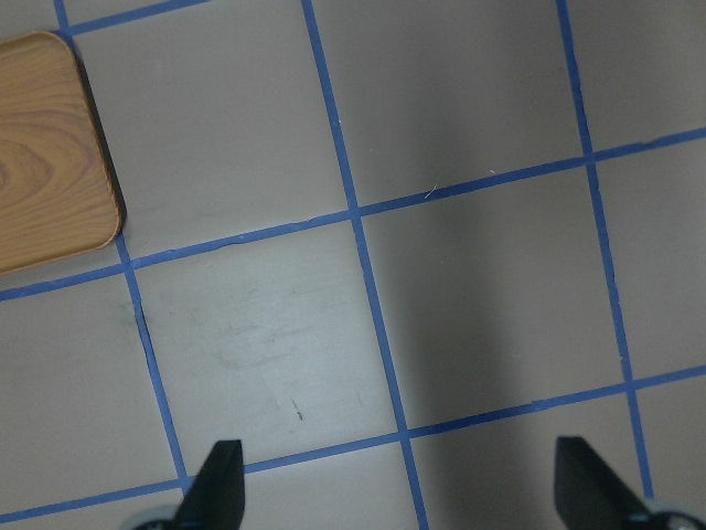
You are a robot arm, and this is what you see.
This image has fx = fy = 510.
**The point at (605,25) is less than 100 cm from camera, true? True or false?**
true

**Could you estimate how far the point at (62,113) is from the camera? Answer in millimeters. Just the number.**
511

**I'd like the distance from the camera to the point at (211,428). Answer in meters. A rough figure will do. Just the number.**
0.54

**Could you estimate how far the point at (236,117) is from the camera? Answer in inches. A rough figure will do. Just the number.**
20

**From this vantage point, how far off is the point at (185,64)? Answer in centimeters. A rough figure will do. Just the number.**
51

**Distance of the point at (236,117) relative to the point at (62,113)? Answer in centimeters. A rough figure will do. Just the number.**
18

